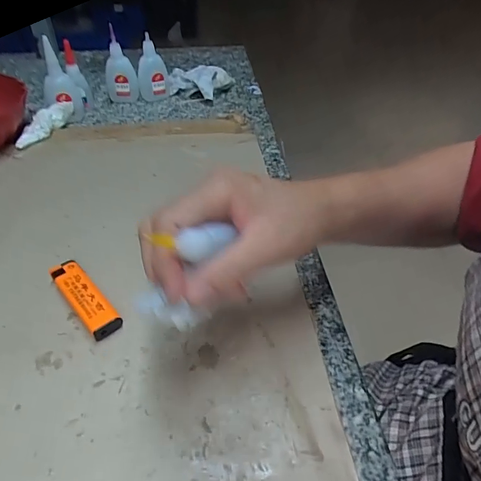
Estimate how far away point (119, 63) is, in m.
0.561
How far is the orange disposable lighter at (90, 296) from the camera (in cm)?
31.8
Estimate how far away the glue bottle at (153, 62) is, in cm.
58.0
